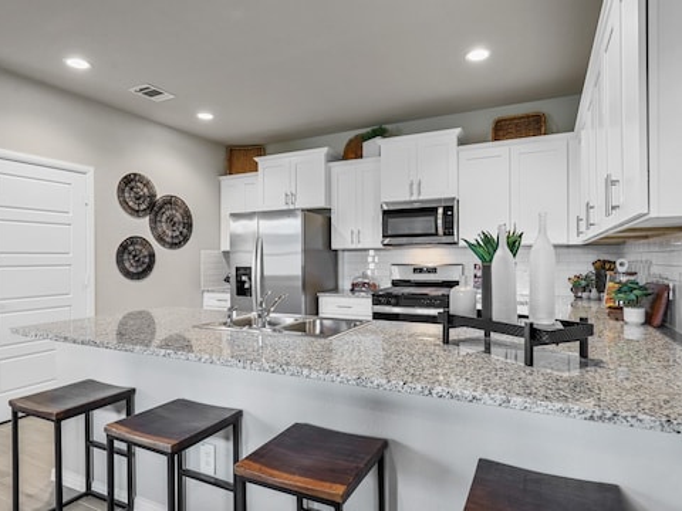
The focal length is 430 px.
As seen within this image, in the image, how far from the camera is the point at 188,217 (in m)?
4.68

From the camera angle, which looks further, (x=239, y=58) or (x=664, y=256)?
(x=239, y=58)

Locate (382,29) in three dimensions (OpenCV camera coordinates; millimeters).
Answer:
(254, -1382, 2642)

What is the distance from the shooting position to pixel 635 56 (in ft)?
3.85

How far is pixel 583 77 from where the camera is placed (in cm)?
336

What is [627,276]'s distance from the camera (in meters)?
2.57

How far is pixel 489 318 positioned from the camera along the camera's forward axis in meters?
1.39

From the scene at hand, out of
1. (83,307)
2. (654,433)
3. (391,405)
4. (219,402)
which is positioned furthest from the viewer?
(83,307)

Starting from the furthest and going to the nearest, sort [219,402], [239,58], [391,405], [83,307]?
[83,307], [239,58], [219,402], [391,405]

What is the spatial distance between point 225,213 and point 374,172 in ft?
6.30

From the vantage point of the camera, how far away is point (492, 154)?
12.2 feet

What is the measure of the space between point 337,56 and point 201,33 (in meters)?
0.90

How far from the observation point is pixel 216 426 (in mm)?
1545

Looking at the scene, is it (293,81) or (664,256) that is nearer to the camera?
(664,256)

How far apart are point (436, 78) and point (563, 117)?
1288mm

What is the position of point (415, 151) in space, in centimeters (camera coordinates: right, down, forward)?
(68, -95, 395)

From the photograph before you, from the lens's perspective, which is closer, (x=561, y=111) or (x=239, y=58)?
(x=239, y=58)

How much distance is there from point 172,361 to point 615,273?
284 cm

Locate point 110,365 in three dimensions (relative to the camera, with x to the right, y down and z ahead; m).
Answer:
(-1.11, 0.53, 2.06)

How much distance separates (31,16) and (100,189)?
63.0 inches

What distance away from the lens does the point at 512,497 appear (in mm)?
1040

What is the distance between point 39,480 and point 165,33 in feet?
8.76

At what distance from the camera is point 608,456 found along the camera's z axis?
1.12m
